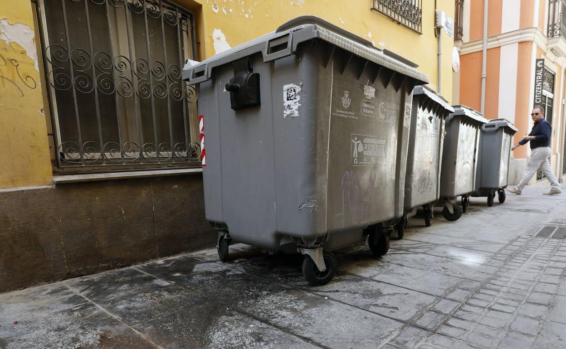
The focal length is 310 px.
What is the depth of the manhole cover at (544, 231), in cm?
374.6
